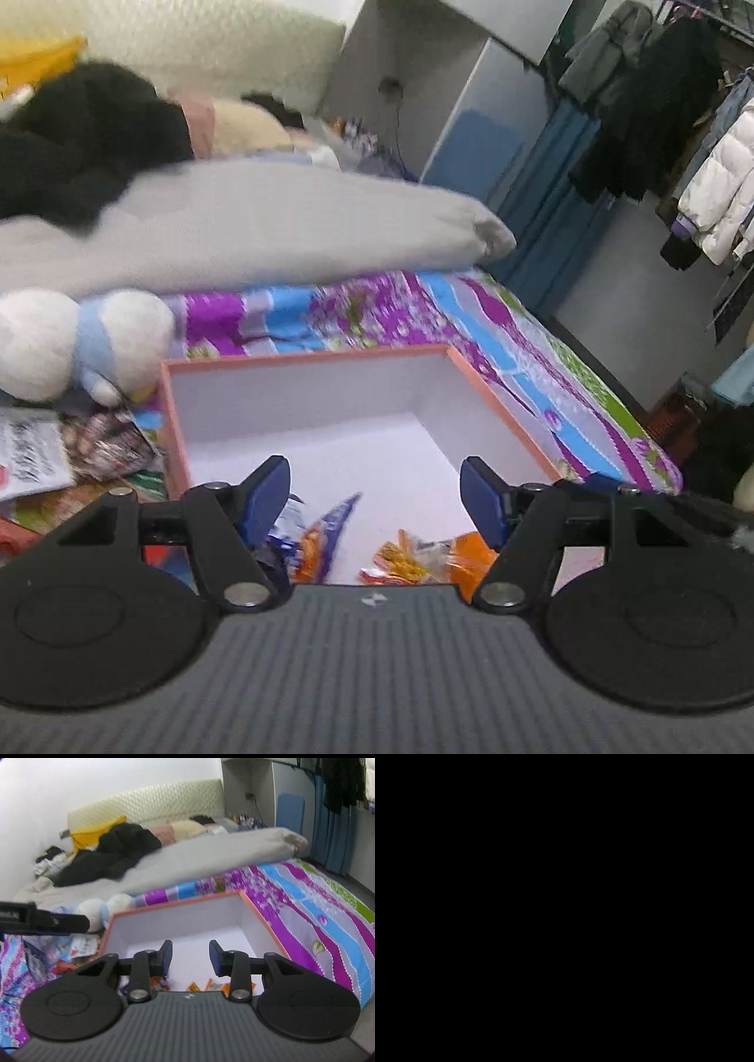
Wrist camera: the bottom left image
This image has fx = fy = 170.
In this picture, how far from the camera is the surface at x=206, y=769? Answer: 1556 mm
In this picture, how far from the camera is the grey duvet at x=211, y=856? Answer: 749 mm
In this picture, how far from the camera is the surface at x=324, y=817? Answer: 1491 mm
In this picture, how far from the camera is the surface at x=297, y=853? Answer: 858 mm
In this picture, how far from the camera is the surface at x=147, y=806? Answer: 1618 mm
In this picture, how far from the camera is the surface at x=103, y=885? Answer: 723 mm
